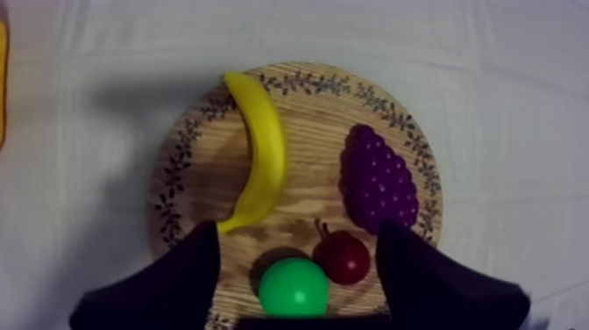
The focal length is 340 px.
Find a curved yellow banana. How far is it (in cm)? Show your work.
Pixel: (259, 198)
Edge pixels: (250, 223), (257, 80)
Apparent span = sqrt((257 - 250)^2 + (223 - 80)^2) = 143 px
Real span ≈ 14.0 cm
Distance from the camera = focal length * real span / apparent span = 340 * 14.0 / 143 = 33.3 cm
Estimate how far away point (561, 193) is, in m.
0.43
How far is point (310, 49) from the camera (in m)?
0.37
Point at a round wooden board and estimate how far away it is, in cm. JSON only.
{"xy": [328, 101], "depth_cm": 35.3}
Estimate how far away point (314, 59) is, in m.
0.37
